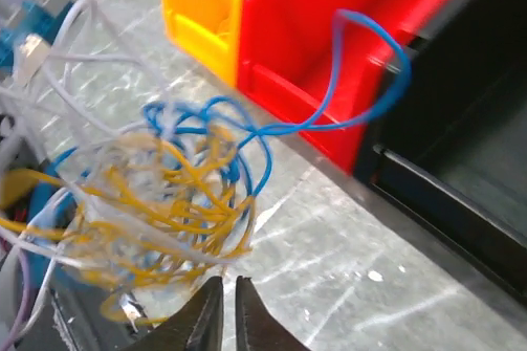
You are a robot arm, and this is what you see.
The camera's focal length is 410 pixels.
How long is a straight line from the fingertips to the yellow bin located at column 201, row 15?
About 310 mm.

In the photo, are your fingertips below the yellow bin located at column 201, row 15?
Yes.

